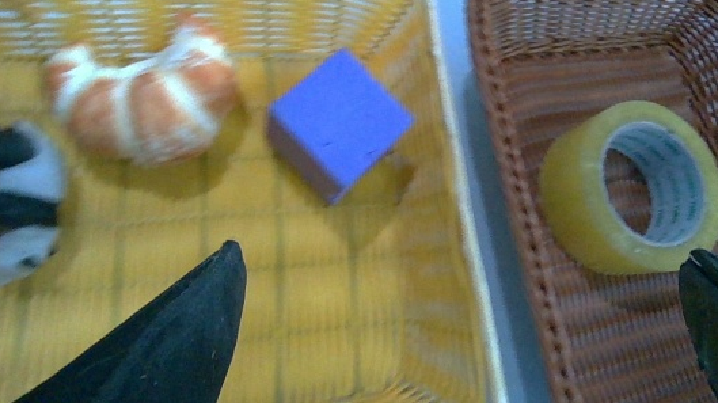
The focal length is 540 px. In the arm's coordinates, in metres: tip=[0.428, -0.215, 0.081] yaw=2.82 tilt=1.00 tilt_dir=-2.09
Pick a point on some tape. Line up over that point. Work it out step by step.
Tape: at (585, 227)
Where the gripper would land: (291, 358)
Error right in the picture ≈ 0.160 m
Error up in the picture ≈ 0.077 m
Picture right, in the arm's axes = (cos(yaw), sin(yaw)) = (cos(2.82), sin(2.82)) = (-0.949, 0.316)
Picture up, in the arm's axes = (-sin(yaw), cos(yaw)) = (-0.316, -0.949)
Move = error right × picture right + error up × picture up = 0.160 × (-0.949, 0.316) + 0.077 × (-0.316, -0.949) = (-0.176, -0.023) m
Goal = tip + move = (0.428, -0.215) + (-0.176, -0.023) = (0.252, -0.238) m
Distance to move = √((-0.176)² + (-0.023)²) = 0.177 m
Lined up before the move (within 0.02 m)? 0.177 ≥ 0.02, so no
